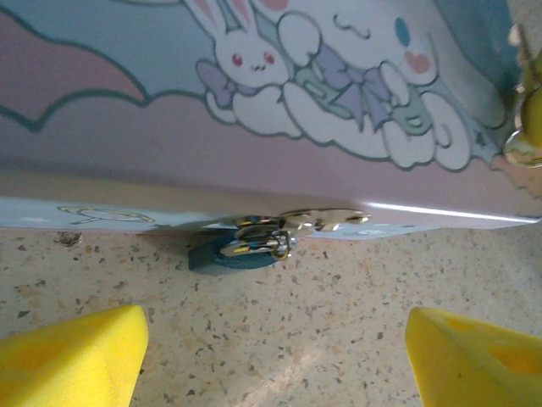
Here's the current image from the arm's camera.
Camera depth of the tin at (254, 161) relative to the padlock at (229, 253): closer.
Compared with the padlock at (229, 253), the jaws are further to the right in the image.
In this shot, the vertical image direction of the tin at (254, 161) with respect to the padlock at (229, 253) is up.
